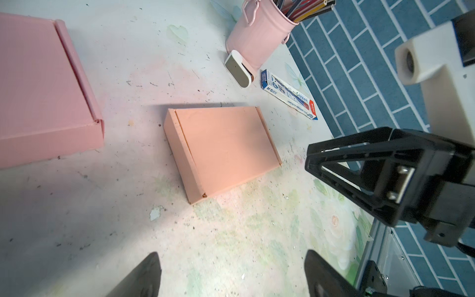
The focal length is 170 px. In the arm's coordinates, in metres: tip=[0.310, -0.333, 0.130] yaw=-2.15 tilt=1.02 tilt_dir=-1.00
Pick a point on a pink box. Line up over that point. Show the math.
Pink box: at (52, 122)
Where the gripper would land: (169, 251)
Error right in the image: about -0.114 m
Error up in the image: about 0.090 m
Image right, in the arm's axes = (cos(yaw), sin(yaw)) = (cos(-2.15), sin(-2.15)) = (-0.547, -0.837)
Image up, in the arm's axes = (-sin(yaw), cos(yaw)) = (0.837, -0.547)
Move = error right * image right + error up * image up = -0.114 * (-0.547, -0.837) + 0.090 * (0.837, -0.547) = (0.138, 0.046) m
New position = tip + move = (0.310, -0.333) + (0.138, 0.046) = (0.448, -0.287) m
Distance to move = sqrt(0.138^2 + 0.046^2) = 0.145 m
Lined up to begin with (within 0.02 m)? 0.145 >= 0.02, so no
